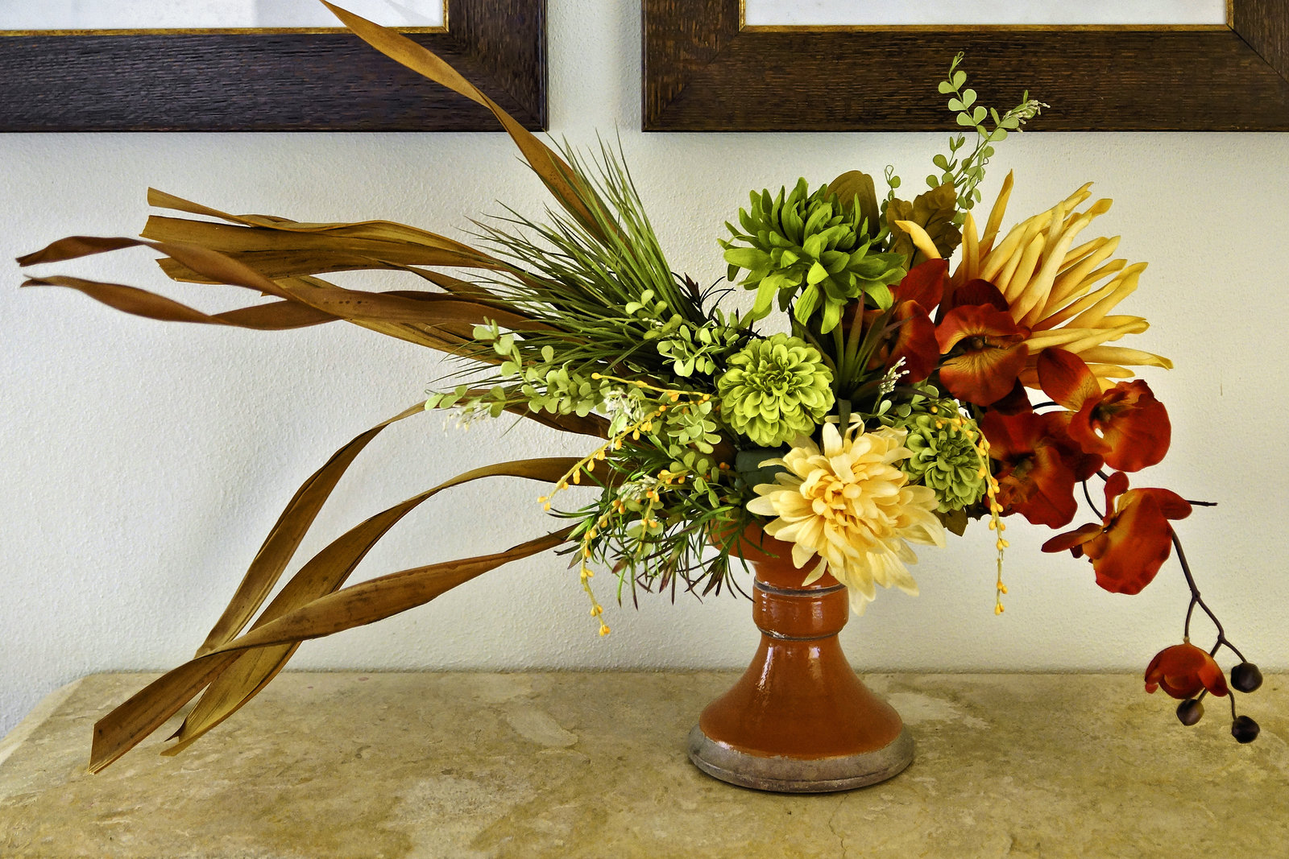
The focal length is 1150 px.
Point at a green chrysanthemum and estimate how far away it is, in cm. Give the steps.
Pixel: (811, 253)
Edges: (726, 225), (902, 276)
Span in the image = sqrt((902 - 726)^2 + (276 - 225)^2) = 183 px
Real span ≈ 12.6 cm
Depth = focal length * real span / span in the image = 1150 * 12.6 / 183 = 79.2 cm
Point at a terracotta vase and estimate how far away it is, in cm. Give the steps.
Pixel: (799, 695)
Edges: (758, 527), (812, 792)
Span in the image = sqrt((812 - 758)^2 + (792 - 527)^2) = 270 px
Real span ≈ 21.3 cm
Depth = focal length * real span / span in the image = 1150 * 21.3 / 270 = 90.7 cm
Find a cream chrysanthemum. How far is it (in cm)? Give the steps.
Pixel: (851, 510)
Edges: (784, 456), (915, 582)
Span in the image = sqrt((915 - 784)^2 + (582 - 456)^2) = 182 px
Real span ≈ 11.8 cm
Depth = focal length * real span / span in the image = 1150 * 11.8 / 182 = 74.6 cm
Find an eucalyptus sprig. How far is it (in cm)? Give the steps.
Pixel: (984, 137)
Edges: (954, 221), (962, 54)
Span in the image = sqrt((962 - 954)^2 + (221 - 54)^2) = 167 px
Real span ≈ 12.8 cm
Depth = focal length * real span / span in the image = 1150 * 12.8 / 167 = 88.1 cm
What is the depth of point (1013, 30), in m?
1.101
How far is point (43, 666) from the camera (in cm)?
120.3
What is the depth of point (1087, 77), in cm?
110.6
